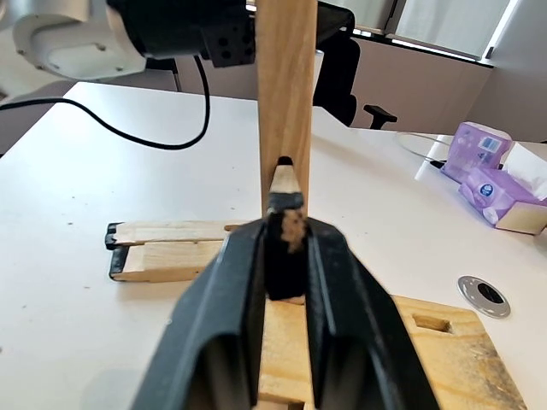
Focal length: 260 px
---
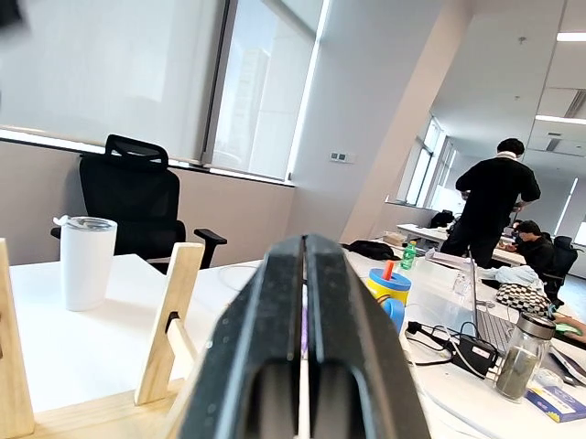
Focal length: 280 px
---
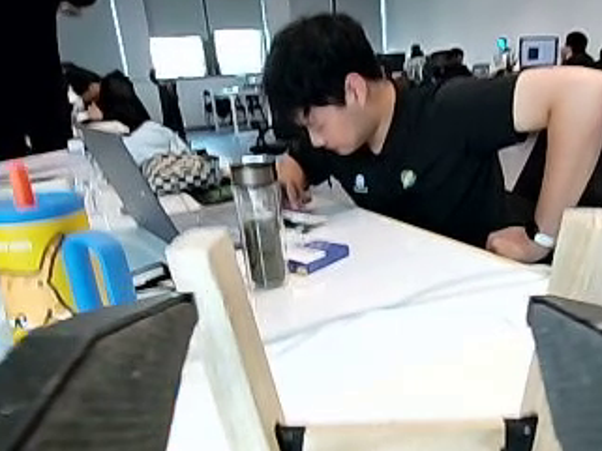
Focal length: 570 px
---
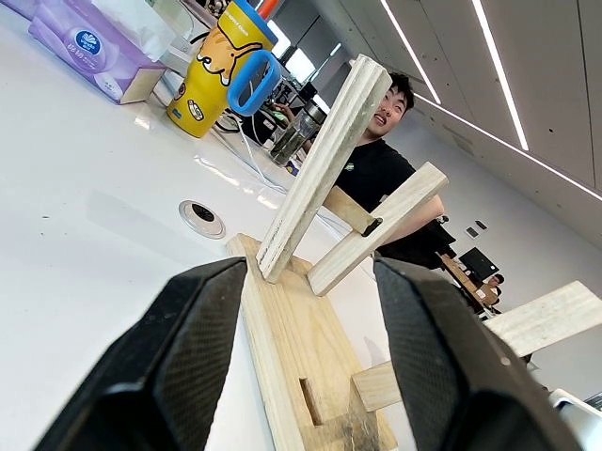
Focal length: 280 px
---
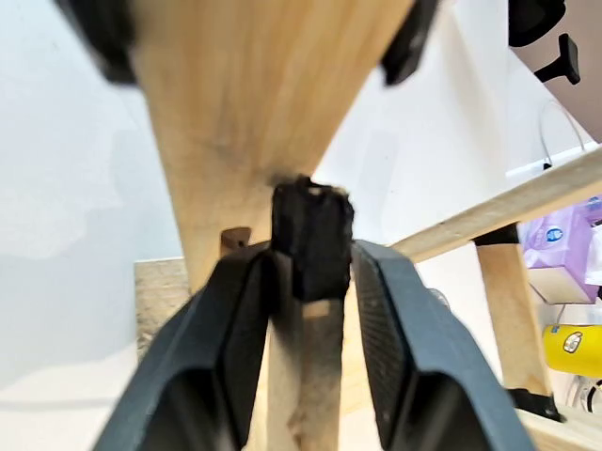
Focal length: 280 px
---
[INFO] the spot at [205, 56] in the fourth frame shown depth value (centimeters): 42.3
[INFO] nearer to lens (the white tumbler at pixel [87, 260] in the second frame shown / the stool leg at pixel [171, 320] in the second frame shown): stool leg
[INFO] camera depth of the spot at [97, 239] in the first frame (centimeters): 26.5
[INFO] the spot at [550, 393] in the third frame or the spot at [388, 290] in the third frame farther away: spot at [388, 290] in the third frame
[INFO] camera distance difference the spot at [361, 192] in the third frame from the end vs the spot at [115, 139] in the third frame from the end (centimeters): 26.8
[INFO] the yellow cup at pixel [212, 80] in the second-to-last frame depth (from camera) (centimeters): 43.4
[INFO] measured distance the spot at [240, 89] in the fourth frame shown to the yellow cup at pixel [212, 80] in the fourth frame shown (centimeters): 4.3
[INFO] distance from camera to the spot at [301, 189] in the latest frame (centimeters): 7.6
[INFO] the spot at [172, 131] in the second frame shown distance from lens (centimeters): 178.3
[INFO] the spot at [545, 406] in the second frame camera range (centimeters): 56.0
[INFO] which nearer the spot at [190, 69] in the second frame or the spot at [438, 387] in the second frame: spot at [438, 387] in the second frame
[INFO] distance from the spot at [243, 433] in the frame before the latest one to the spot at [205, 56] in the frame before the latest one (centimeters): 48.0
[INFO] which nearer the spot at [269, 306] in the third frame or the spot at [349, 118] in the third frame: spot at [269, 306] in the third frame
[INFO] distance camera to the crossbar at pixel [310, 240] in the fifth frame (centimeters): 7.7
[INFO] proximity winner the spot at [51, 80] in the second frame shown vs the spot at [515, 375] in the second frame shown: spot at [515, 375] in the second frame shown
